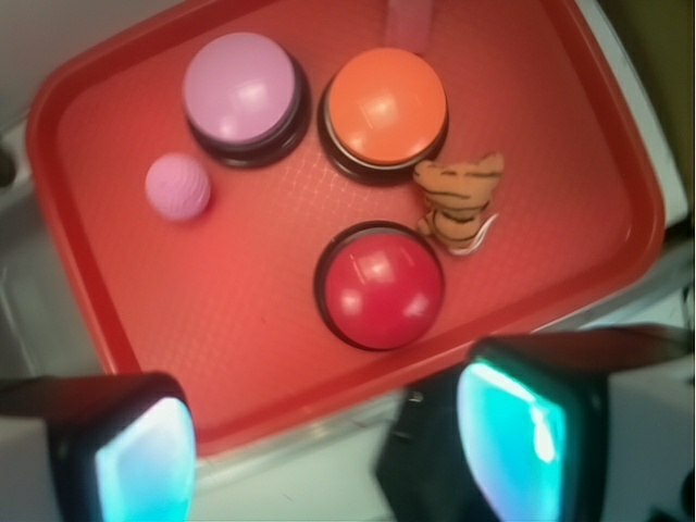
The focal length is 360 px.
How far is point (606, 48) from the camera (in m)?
0.248
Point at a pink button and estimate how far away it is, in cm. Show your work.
Location: (381, 287)
Edges: (315, 286), (443, 286)
Size in the image = 443 - 315 = 128 px
Real size: about 8.1 cm
Distance = focal length * real size / size in the image = 360 * 8.1 / 128 = 22.8 cm
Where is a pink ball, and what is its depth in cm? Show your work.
Location: (177, 184)
Edges: (178, 153), (178, 220)
Size in the image = 220 - 153 = 67 px
Real size: about 4.2 cm
Distance = focal length * real size / size in the image = 360 * 4.2 / 67 = 22.6 cm
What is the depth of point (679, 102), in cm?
23.6
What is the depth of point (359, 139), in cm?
21.1
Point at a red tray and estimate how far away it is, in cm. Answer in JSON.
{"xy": [203, 301], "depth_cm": 25.3}
